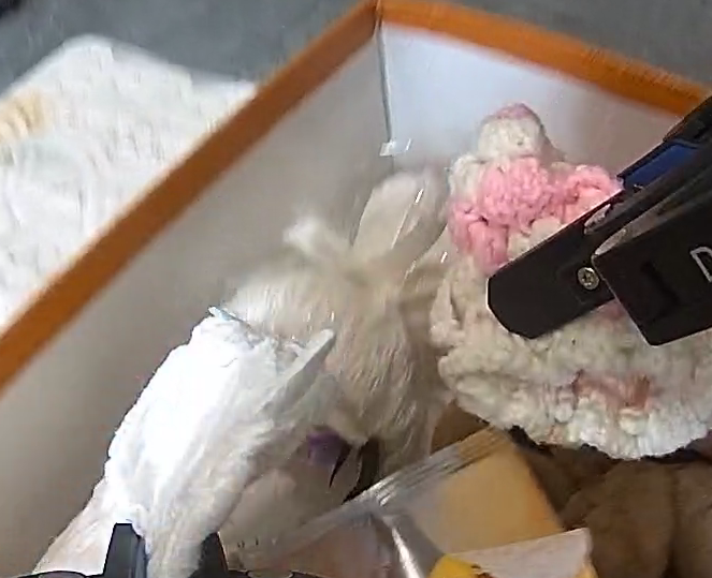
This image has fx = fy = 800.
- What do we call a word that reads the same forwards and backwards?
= It is called a palindrome.
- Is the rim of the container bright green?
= No, it's orange-brown.
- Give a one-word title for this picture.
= Keepsakes
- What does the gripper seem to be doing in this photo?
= Handling soft items in a box
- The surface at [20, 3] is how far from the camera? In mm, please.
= 1410
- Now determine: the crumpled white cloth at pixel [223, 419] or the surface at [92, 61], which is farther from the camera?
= surface at [92, 61]
